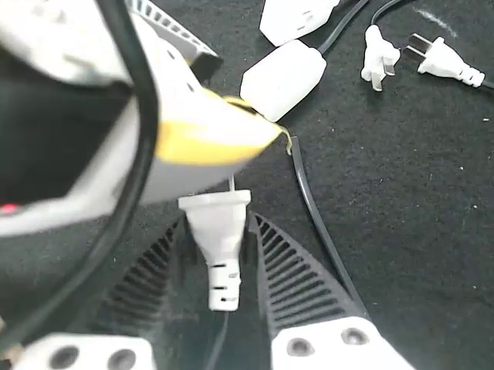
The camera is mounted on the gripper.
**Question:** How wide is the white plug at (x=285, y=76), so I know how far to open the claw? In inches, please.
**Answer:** 1.3 inches

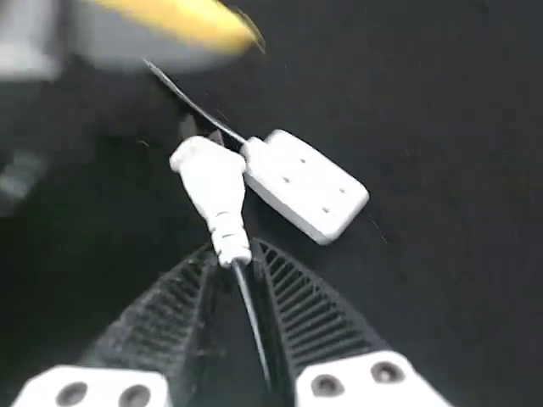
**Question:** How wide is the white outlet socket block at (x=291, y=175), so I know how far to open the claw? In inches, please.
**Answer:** 1.3 inches

